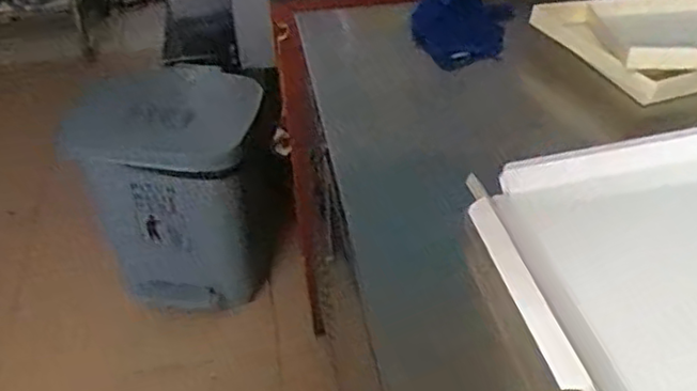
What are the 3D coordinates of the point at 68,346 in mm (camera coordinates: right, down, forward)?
(-643, 348, 1666)

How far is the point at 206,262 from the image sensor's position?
5.112ft

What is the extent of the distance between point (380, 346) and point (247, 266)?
13.18 inches

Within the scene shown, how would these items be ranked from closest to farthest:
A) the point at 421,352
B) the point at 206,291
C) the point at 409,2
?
1. the point at 409,2
2. the point at 421,352
3. the point at 206,291

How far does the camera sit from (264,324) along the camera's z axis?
1587mm

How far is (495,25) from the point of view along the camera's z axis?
3.322ft

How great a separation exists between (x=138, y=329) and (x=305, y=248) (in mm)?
453

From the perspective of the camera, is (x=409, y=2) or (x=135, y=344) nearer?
(x=409, y=2)

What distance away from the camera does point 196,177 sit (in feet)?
4.597

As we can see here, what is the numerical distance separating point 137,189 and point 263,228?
265 mm

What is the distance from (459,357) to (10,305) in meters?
1.046

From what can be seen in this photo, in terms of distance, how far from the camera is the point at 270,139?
135.6cm

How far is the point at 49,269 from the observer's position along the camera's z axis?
1.657 meters

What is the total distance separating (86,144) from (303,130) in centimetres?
44.3

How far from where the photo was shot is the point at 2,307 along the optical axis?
5.546ft

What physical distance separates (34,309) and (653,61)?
4.773 ft

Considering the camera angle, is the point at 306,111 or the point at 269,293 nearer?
the point at 306,111

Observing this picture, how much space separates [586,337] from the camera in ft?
2.199

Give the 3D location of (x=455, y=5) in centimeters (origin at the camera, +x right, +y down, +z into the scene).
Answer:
(15.6, -27.5, 105.1)

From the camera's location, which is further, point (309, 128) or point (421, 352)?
point (421, 352)

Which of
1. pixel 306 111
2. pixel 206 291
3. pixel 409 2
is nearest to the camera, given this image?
pixel 409 2

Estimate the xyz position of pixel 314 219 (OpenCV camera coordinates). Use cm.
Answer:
(-6.8, 4.9, 146.5)

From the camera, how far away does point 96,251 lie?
1612mm
